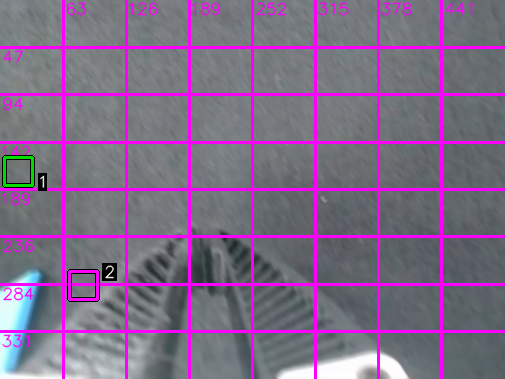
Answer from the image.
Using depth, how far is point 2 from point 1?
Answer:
Estimated: 4.7 centimetres.
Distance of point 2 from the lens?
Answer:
15.4 centimetres.
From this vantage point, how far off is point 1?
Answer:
15.7 centimetres.
